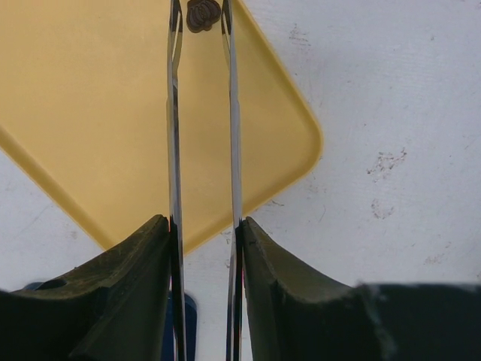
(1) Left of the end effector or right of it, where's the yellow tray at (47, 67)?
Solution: Left
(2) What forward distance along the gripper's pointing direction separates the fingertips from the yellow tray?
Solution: 0.151 m
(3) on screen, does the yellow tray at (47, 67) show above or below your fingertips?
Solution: Above
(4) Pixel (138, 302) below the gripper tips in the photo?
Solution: Yes
